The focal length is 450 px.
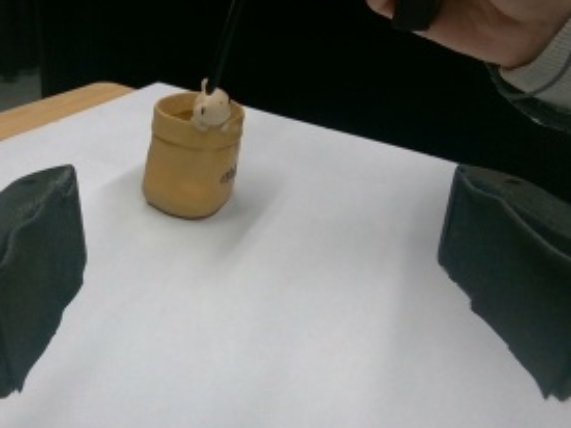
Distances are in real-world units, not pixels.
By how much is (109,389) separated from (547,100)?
0.320 meters

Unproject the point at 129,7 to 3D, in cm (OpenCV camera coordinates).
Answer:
(-41.6, -55.3, 115.2)

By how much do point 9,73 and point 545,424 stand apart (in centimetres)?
294.3

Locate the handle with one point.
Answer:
(231, 23)

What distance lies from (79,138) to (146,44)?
81.7cm

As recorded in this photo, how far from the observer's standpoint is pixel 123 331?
247mm

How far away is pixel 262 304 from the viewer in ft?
0.956

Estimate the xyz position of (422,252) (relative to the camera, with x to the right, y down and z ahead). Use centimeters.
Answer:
(10.9, 3.1, 38.0)

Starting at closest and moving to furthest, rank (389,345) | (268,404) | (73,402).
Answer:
(73,402), (268,404), (389,345)

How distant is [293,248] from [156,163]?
4.87 inches

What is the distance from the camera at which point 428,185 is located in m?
0.497

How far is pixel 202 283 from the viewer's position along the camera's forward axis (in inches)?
11.64

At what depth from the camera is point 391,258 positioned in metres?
0.364

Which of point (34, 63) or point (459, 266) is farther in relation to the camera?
point (34, 63)

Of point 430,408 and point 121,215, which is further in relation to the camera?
point 121,215

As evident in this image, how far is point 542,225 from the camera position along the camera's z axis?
0.081 metres

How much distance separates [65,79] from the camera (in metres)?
1.385

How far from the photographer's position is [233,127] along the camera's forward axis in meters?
0.340
